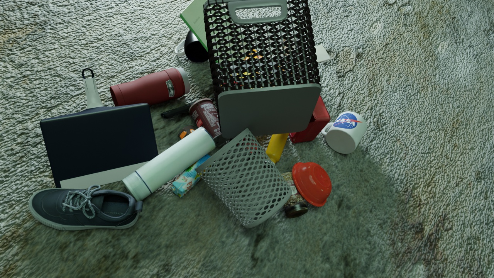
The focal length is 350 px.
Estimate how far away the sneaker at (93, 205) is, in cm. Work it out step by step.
Edge pixels: (29, 209), (142, 206)
Physical size across the view ≈ 24.1 cm
Size in pixels = √((142 - 29)² + (209 - 206)²) = 113 px
Distance from the camera = focal length · physical size / size in pixels = 350 · 24.1 / 113 = 74.6 cm
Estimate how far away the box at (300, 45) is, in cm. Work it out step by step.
Edge pixels: (288, 15), (298, 84)
Physical size across the view ≈ 22.0 cm
Size in pixels = √((298 - 288)² + (84 - 15)²) = 70 px
Distance from the camera = focal length · physical size / size in pixels = 350 · 22.0 / 70 = 110.0 cm
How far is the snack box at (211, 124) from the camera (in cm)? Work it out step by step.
Edge pixels: (197, 100), (219, 146)
Physical size across the view ≈ 13.9 cm
Size in pixels = √((219 - 197)² + (146 - 100)²) = 51 px
Distance from the camera = focal length · physical size / size in pixels = 350 · 13.9 / 51 = 95.4 cm
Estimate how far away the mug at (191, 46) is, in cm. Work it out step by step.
Edge pixels: (186, 35), (208, 59)
Physical size across the view ≈ 10.2 cm
Size in pixels = √((208 - 186)² + (59 - 35)²) = 33 px
Distance from the camera = focal length · physical size / size in pixels = 350 · 10.2 / 33 = 108.2 cm
